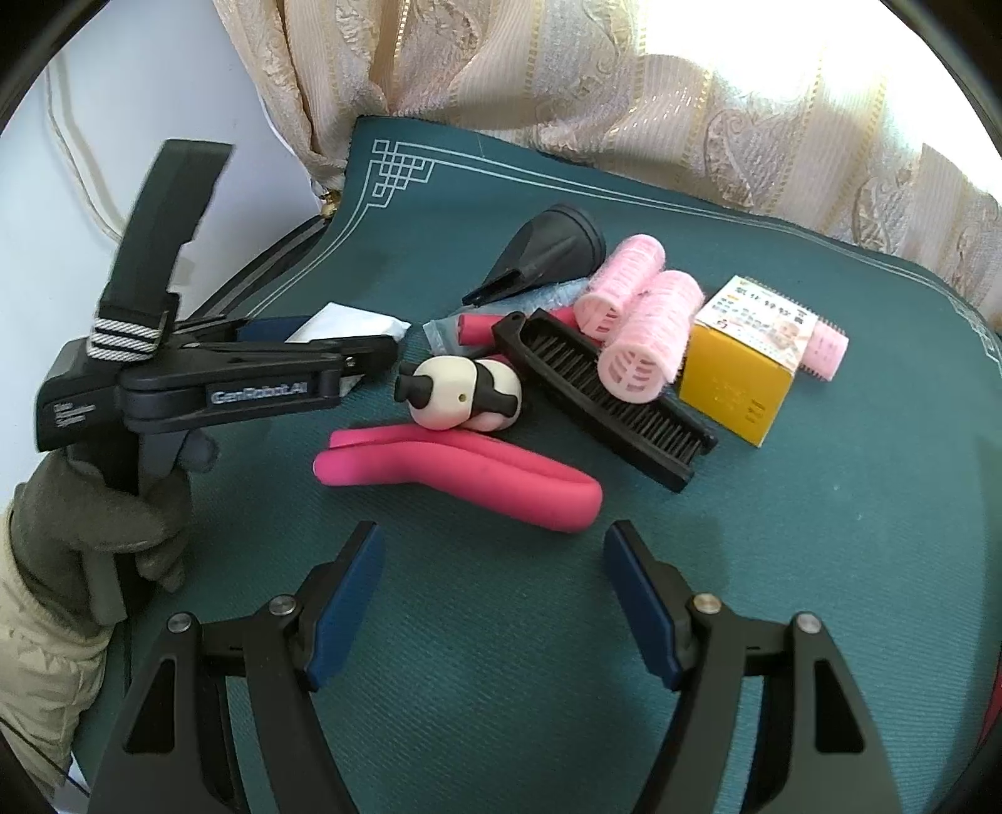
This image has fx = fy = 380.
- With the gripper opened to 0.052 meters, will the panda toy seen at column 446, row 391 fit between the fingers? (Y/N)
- Y
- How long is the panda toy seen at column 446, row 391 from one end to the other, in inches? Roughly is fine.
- Around 2 inches, longest side.
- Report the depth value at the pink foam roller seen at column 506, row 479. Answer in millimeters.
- The depth is 121 millimeters.
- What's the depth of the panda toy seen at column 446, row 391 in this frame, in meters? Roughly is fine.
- That's 0.13 meters.
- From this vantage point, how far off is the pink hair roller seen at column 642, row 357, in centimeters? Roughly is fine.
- That's 11 centimeters.
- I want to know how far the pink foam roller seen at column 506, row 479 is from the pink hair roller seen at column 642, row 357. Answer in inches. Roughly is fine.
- Somewhere around 2 inches.
